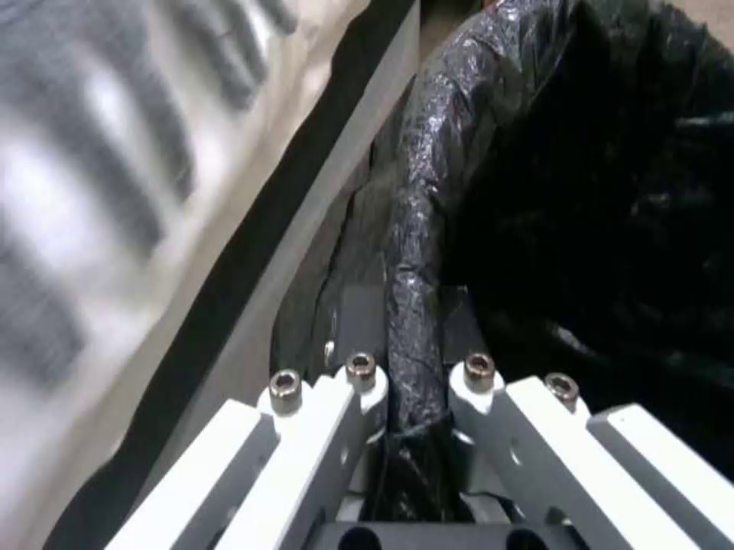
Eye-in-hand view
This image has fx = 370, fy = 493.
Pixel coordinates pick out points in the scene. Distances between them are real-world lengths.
Q1. Measure how far the spot at (261, 105) and the spot at (612, 40) are from each other.
A1. 9.5 inches

Q2. What's the camera depth reading for the spot at (441, 111)?
A2. 4.8 inches

Q3. Depth to the spot at (87, 134), please.
A3. 7.2 inches

Q4. Is the camera closer to the spot at (687, 85) than to the spot at (343, 124)? Write 1 for yes and 0 for no.
A4. 1

Q5. How far away does the spot at (261, 105) sit from the point where this was shot?
A5. 11.8 inches

Q6. Please determine how far apart the spot at (87, 134) and the spot at (57, 411) are.
A6. 4.0 inches

